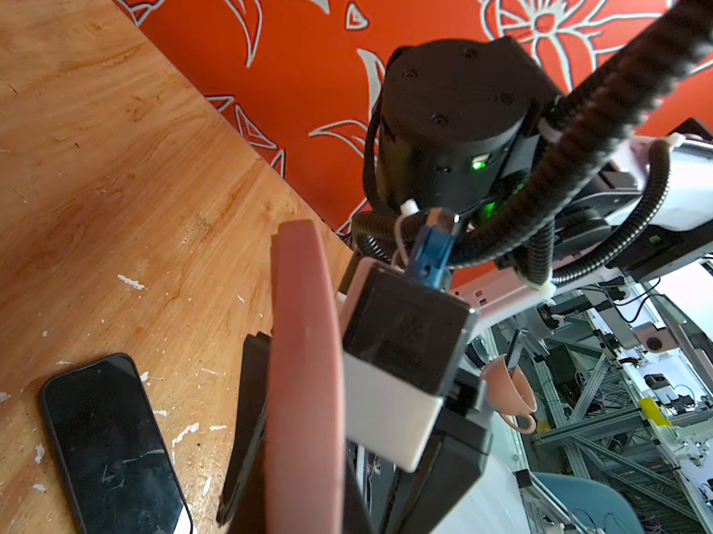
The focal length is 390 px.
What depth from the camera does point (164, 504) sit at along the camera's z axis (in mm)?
297

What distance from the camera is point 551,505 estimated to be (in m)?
0.892

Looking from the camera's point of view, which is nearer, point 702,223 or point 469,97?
point 469,97

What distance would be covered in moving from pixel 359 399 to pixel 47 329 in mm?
306

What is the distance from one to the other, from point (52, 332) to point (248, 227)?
30.1 cm

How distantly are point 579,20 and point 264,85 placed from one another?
0.503 meters

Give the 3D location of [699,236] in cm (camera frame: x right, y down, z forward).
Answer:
(27.1, -2.5, 36.5)

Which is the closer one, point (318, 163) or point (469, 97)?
point (469, 97)

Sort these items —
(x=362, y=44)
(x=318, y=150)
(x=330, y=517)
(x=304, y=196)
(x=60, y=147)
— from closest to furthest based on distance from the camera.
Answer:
(x=330, y=517) → (x=60, y=147) → (x=362, y=44) → (x=318, y=150) → (x=304, y=196)

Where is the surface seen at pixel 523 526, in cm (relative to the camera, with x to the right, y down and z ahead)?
(28.4, 42.8, 79.2)

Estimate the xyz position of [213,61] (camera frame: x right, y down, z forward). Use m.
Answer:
(-0.263, -0.354, 0.663)

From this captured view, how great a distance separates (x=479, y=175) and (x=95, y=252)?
1.145 ft

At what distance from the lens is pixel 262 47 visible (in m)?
0.647

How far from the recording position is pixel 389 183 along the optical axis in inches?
7.39

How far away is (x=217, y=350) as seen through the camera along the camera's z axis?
41.4cm

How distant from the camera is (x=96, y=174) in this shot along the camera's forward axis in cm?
38.2

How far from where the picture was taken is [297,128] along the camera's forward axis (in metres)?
0.731

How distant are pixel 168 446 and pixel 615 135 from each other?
1.192 feet

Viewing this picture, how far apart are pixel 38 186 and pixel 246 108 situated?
1.482 feet

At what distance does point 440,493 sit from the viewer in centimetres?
17.6

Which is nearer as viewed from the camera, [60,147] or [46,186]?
[46,186]

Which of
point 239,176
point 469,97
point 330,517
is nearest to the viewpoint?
point 330,517

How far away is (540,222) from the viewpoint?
111 millimetres
